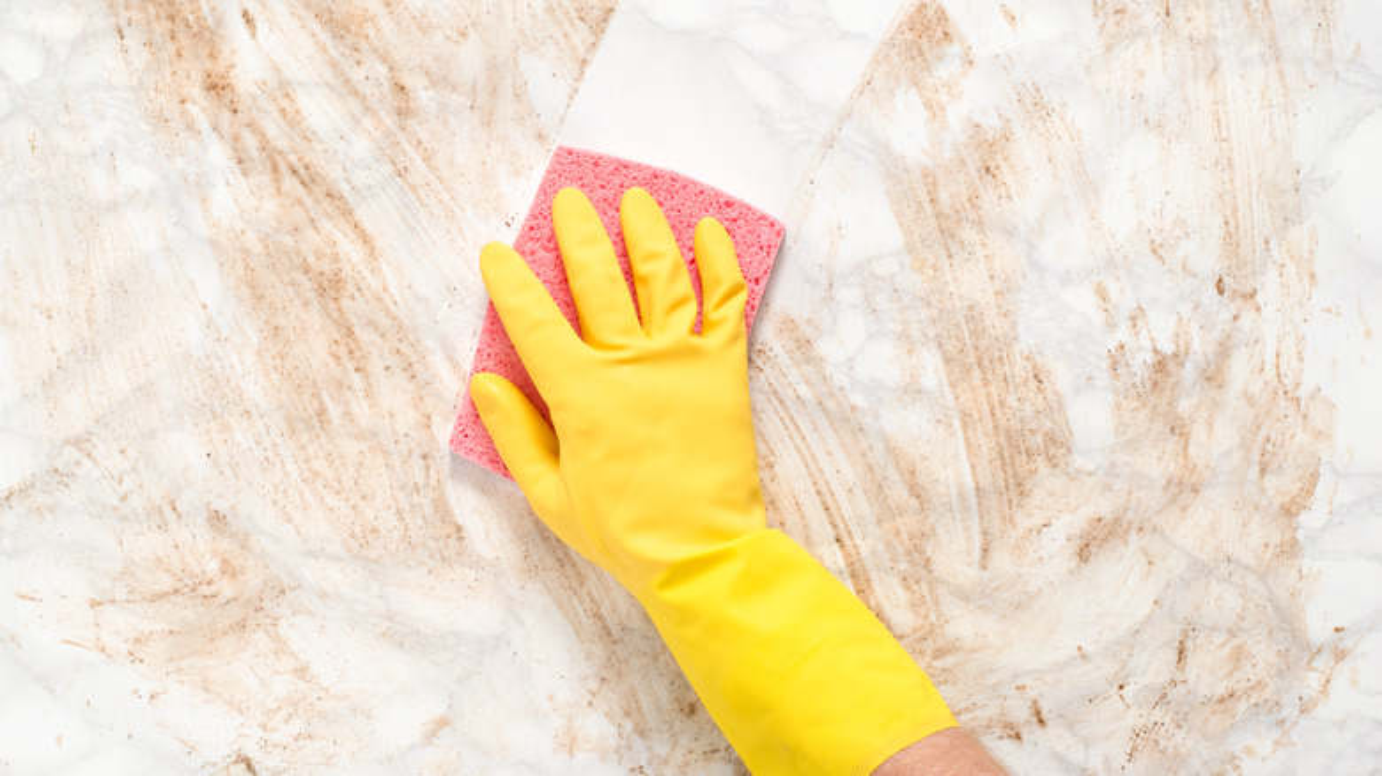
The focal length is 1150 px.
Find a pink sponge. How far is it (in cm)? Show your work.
Position in the image: (551, 275)
Edge pixels: (452, 431), (711, 186)
Apparent span = sqrt((711 - 452)^2 + (431 - 186)^2) = 357 px
Physical span: about 18.0 cm
Depth = focal length * physical span / apparent span = 1150 * 18.0 / 357 = 58.0 cm
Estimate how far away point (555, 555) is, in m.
0.594
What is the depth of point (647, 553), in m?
0.534
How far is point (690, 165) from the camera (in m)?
0.590
